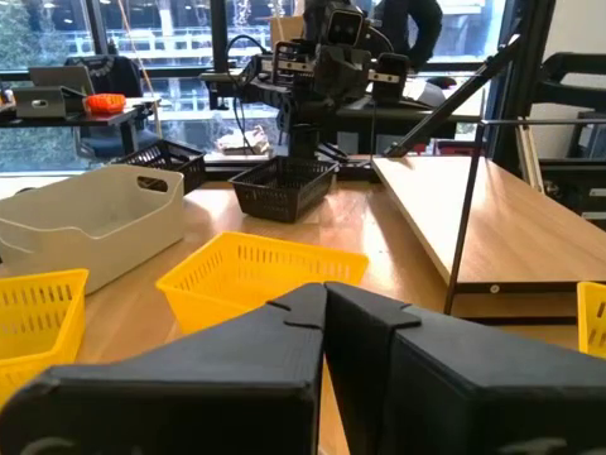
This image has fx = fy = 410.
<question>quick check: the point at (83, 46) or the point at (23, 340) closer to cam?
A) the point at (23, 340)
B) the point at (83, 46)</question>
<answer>A</answer>
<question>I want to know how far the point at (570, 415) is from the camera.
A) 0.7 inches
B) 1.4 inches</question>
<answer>B</answer>
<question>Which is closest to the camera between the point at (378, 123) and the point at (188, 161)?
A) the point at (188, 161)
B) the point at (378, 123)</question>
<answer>A</answer>
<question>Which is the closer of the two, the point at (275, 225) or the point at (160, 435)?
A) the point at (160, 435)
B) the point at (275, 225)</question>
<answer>A</answer>
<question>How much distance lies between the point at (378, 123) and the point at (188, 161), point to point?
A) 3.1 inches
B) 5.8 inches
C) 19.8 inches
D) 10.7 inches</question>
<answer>C</answer>
